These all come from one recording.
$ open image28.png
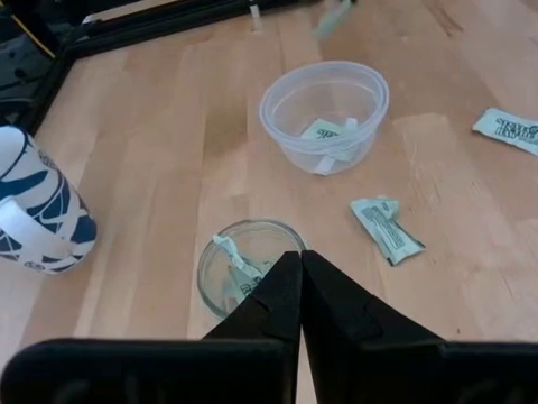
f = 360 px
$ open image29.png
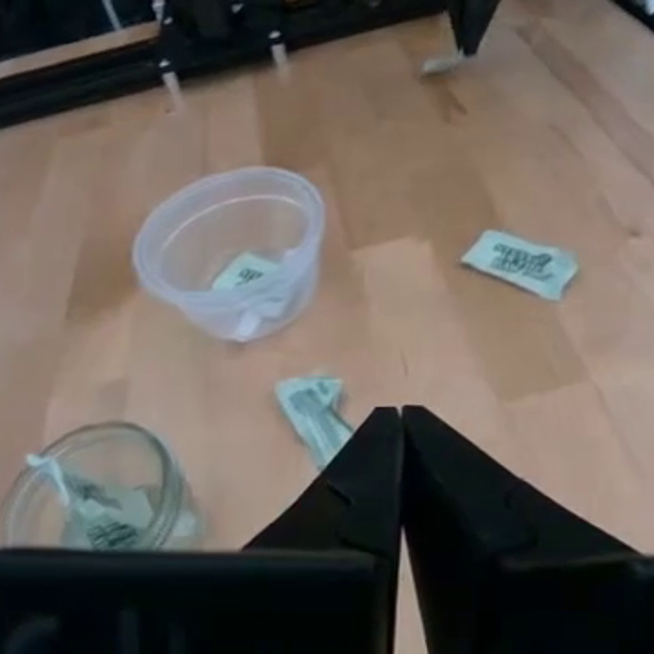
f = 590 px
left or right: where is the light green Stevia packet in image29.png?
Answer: right
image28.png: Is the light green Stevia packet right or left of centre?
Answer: right
